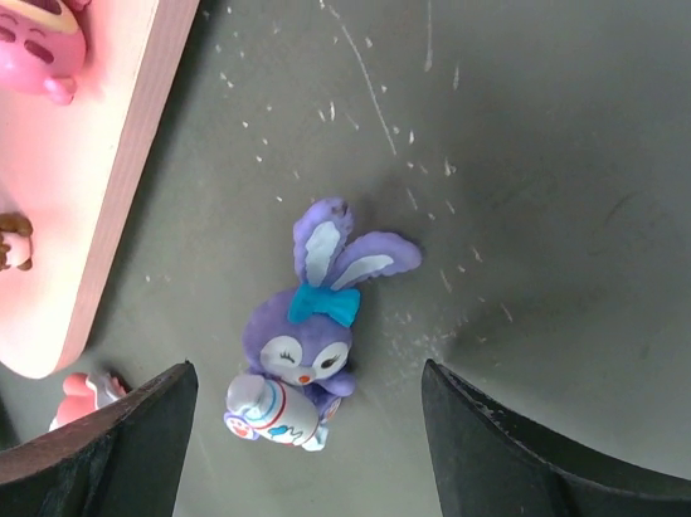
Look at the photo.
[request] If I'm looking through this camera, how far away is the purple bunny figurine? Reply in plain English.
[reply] Looks like 15.0 cm.
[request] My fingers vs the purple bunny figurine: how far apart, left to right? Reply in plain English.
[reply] Should be 0.3 cm to the left.
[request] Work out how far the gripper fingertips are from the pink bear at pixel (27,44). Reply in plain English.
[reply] I'd put it at 12.6 cm.
